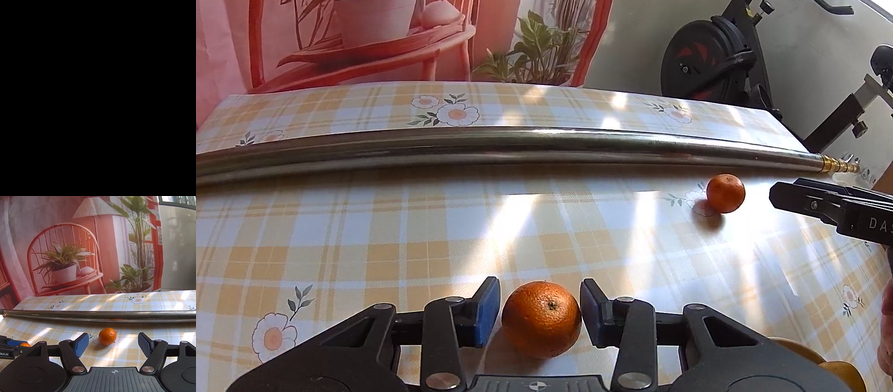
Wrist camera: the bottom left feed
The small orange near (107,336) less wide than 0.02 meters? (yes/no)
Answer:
no
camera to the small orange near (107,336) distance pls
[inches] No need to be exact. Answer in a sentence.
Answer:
The distance from the camera to the small orange near (107,336) is 8 inches.
